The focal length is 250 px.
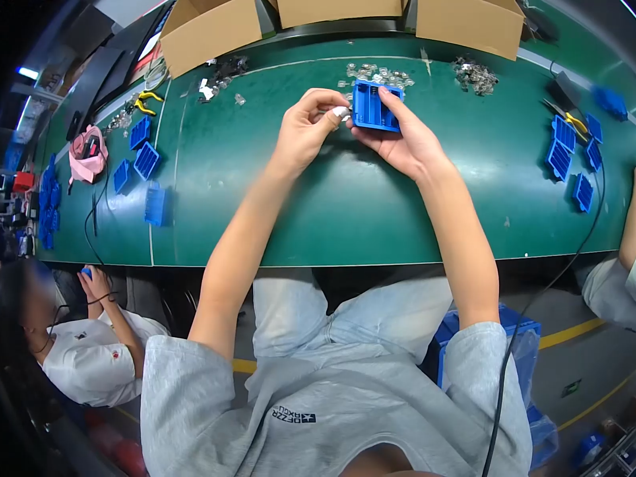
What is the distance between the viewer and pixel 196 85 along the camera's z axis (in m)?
0.404

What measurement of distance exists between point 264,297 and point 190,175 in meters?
0.287

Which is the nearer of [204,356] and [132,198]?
[204,356]

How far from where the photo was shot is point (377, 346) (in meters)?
0.443

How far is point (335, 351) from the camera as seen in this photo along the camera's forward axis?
43.4 cm

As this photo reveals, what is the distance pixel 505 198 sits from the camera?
1.043 feet

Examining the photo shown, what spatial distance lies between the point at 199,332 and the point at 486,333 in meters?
0.387

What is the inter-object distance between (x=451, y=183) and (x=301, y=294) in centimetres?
36.3

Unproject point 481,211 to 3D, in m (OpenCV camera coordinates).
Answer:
(0.258, -0.046, 0.325)

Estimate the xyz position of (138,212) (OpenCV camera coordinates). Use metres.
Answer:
(-0.406, -0.060, 0.436)

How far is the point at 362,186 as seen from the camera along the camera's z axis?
1.195 ft

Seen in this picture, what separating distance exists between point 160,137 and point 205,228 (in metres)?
0.253

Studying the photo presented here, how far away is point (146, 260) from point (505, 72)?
0.839m

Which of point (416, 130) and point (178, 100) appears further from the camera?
point (178, 100)

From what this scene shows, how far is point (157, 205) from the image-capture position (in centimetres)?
40.7

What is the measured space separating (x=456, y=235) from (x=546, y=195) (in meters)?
0.262

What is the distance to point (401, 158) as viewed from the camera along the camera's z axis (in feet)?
0.973

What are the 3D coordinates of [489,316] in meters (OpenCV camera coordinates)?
(0.237, 0.111, 0.267)

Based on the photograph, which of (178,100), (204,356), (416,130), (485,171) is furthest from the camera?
(178,100)

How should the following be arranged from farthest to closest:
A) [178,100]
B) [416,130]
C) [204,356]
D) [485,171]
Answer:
[178,100] > [485,171] > [416,130] > [204,356]

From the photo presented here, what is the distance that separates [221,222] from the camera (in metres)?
0.404

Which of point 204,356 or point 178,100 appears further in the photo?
point 178,100

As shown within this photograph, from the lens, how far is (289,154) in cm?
29.3
